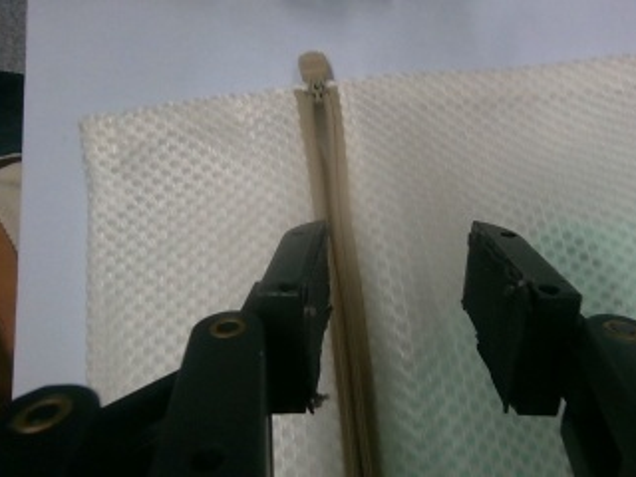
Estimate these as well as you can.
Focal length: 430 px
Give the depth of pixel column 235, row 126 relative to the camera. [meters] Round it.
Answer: 0.16 m
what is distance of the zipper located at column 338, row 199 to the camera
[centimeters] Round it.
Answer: 15 cm
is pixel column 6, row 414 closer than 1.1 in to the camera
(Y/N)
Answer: N
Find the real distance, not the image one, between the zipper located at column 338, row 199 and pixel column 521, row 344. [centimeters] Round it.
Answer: 9 cm
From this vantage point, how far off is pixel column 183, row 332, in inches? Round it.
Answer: 6 in
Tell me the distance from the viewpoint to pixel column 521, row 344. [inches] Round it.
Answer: 3 in
